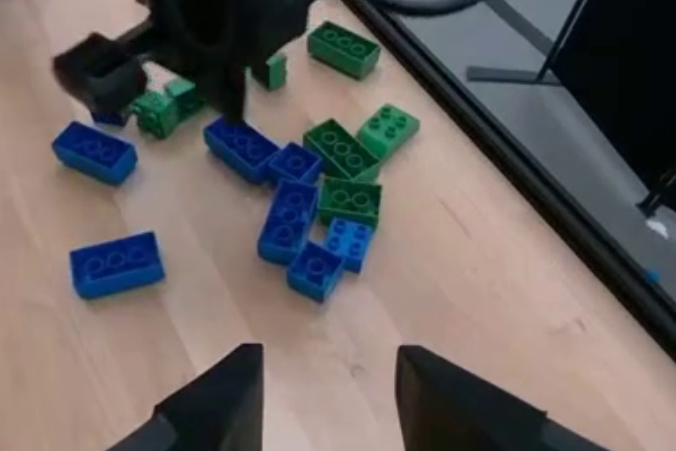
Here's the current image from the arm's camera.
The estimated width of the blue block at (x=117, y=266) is 39 mm.
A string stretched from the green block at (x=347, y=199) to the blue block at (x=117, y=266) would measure 180 mm.
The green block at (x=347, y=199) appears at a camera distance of 443 mm.
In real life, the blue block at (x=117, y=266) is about 64 mm long.
